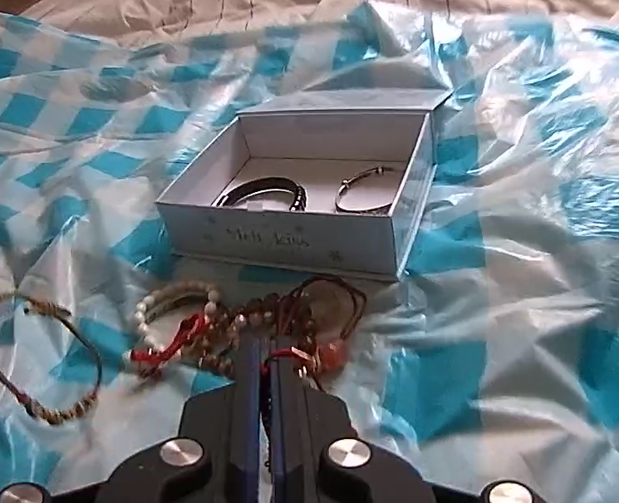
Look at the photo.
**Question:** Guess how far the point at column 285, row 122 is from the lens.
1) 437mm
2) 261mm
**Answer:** 1

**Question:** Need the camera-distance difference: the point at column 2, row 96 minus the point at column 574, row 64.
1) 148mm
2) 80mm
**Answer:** 1

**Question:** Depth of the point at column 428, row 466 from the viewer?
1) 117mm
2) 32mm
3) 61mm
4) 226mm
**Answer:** 4

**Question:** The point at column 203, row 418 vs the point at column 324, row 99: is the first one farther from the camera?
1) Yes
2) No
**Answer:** 2

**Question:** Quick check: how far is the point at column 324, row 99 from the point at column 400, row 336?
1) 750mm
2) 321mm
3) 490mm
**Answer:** 2

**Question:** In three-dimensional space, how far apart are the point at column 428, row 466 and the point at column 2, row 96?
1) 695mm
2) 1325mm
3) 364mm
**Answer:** 1

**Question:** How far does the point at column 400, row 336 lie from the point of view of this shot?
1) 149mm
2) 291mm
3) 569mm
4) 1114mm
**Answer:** 2

